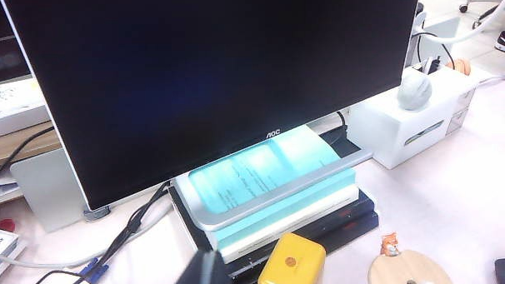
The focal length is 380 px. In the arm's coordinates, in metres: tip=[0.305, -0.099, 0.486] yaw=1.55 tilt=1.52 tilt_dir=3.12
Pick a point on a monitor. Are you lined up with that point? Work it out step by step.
Monitor: at (185, 35)
Spot straight below the gripper: below the picture
Error right in the picture ≈ -0.067 m
Error up in the picture ≈ 0.332 m
Picture right, in the arm's axes = (cos(yaw), sin(yaw)) = (cos(1.55), sin(1.55)) = (0.021, 1.000)
Picture up, in the arm's axes = (-sin(yaw), cos(yaw)) = (-1.000, 0.021)
Move = error right × picture right + error up × picture up = -0.067 × (0.021, 1.000) + 0.332 × (-1.000, 0.021) = (-0.333, -0.060) m
Goal = tip + move = (0.305, -0.099) + (-0.333, -0.060) = (-0.028, -0.159) m
Distance to move = √((-0.333)² + (-0.060)²) = 0.338 m
Lined up (within 0.02 m)? 0.338 ≥ 0.02, so no
